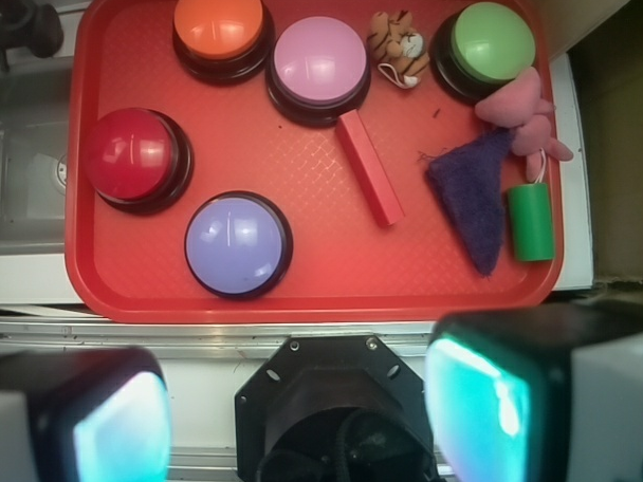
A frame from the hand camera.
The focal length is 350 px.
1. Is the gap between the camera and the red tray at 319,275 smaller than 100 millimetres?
No.
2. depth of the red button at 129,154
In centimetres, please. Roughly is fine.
~25 centimetres.
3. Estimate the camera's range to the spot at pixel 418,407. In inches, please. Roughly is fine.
~11 inches.
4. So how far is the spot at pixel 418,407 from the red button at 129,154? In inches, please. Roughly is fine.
~11 inches.
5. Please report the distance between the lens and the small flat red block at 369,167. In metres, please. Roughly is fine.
~0.26 metres.
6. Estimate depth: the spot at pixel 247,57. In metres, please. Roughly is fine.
~0.27 metres.
